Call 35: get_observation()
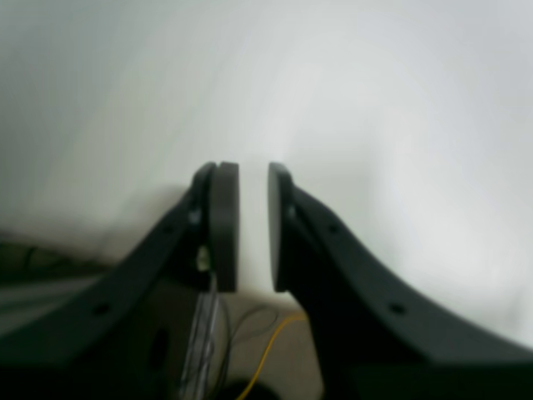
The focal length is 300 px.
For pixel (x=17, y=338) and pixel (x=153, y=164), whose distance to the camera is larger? pixel (x=153, y=164)
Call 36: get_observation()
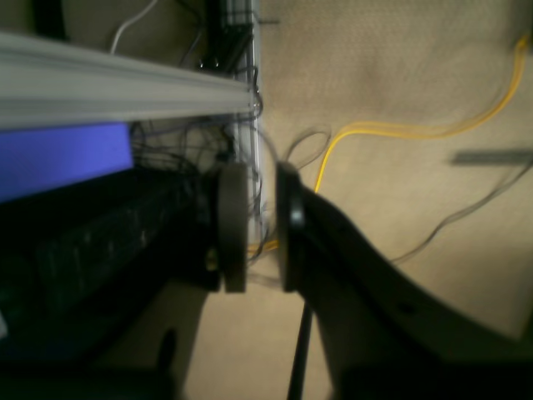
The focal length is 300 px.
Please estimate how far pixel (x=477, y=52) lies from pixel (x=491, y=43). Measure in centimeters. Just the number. 1.6
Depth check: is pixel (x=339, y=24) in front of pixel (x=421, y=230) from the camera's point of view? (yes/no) Yes
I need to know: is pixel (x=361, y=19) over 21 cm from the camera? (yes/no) Yes
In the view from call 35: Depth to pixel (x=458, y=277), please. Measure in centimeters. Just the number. 14.0
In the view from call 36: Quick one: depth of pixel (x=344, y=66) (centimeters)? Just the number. 43.4
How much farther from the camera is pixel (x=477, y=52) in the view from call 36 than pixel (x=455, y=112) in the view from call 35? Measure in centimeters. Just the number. 24.6
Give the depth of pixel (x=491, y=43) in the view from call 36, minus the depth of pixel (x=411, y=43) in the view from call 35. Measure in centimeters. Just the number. 23.3
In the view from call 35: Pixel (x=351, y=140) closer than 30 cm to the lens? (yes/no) Yes
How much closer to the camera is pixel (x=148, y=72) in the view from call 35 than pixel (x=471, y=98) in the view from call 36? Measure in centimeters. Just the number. 24.9
